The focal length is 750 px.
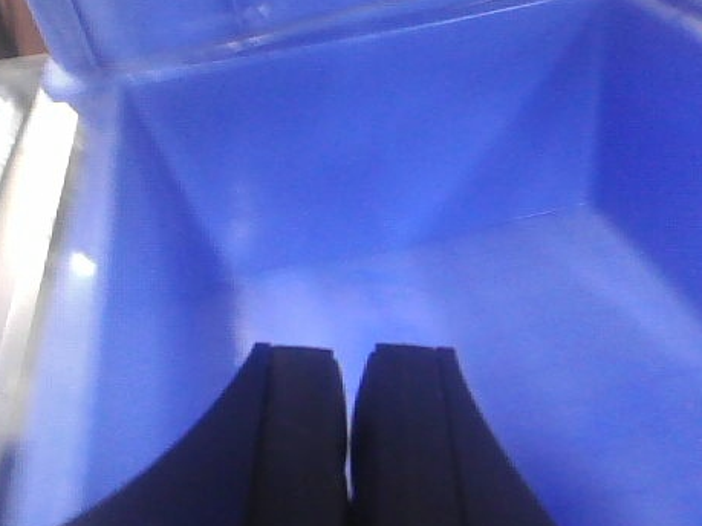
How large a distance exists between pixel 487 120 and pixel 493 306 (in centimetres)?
12.7

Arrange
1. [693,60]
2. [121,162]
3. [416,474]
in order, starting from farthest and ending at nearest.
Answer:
[693,60] > [121,162] > [416,474]

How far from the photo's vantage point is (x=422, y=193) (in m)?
0.54

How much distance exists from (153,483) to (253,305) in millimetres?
452

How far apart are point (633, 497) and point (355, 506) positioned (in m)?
0.34

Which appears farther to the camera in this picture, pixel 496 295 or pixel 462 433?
pixel 496 295

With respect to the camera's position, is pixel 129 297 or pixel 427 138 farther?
pixel 427 138

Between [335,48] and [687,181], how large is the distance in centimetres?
22.4

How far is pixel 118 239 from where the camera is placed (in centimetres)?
34.3

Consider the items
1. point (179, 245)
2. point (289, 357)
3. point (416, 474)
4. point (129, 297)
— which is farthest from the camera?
point (179, 245)

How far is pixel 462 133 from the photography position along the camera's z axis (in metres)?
0.52

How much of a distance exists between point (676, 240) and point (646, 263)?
42mm

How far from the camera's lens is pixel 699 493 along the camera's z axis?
1.254 feet

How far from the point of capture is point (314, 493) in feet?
0.28

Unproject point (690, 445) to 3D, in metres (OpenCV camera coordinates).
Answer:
(0.175, 0.094, 0.403)

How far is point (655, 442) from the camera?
408mm

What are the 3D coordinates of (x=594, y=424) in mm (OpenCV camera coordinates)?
(132, 87, 422)

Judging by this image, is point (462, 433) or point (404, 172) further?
point (404, 172)

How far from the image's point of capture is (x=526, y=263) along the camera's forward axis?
1.749ft

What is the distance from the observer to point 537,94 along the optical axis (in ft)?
1.69

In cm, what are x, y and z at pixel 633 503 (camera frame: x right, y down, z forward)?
(13.8, 11.8, 38.3)

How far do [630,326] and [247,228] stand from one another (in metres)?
0.26

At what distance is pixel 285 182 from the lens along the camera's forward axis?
0.51 m
